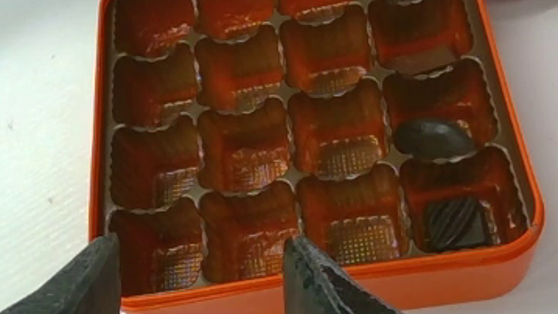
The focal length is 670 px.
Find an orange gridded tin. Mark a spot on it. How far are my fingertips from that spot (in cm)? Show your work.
Where the fingertips would meet: at (199, 249), depth ≈ 15.0 cm
Orange gridded tin: at (266, 70), depth ≈ 34.6 cm
Forward = object depth - fingertip depth = 34.6 - 15.0 = 19.6 cm
Right of the fingertips ≈ 3.3 cm
Down from the fingertips ≈ -7.0 cm
Total distance = √(forward² + right² + down²) = √(19.6² + 3.3² + (-7.0)²) = 21.1 cm
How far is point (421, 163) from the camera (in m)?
0.283
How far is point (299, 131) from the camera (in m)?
0.318
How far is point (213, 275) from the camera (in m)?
0.303
